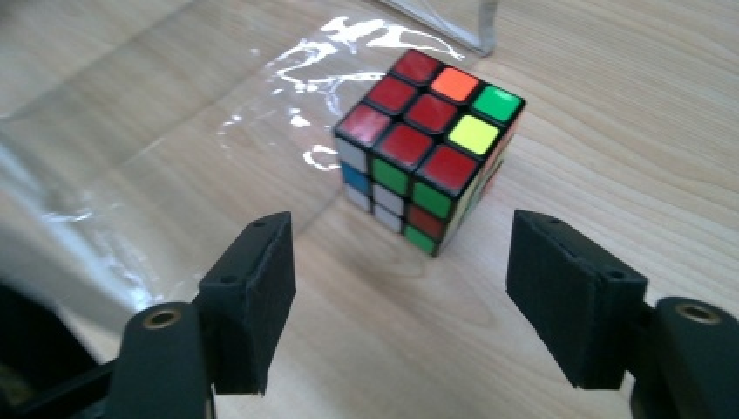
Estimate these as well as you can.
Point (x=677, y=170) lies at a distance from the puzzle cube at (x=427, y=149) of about 15.0 centimetres.
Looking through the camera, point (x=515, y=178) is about 19.7 centimetres away.
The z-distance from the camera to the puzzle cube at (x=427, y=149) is 13.9 centimetres.
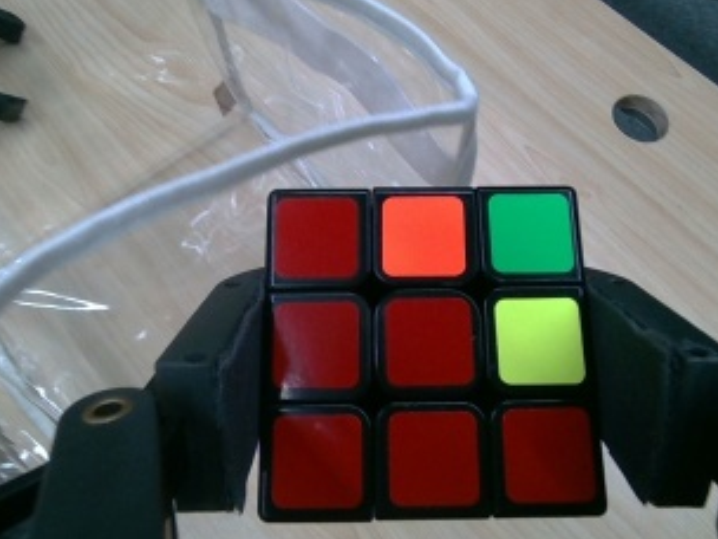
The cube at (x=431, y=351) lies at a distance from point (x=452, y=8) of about 44.9 centimetres.
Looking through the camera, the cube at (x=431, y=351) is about 8.8 centimetres away.
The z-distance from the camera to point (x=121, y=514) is 5.0 centimetres.
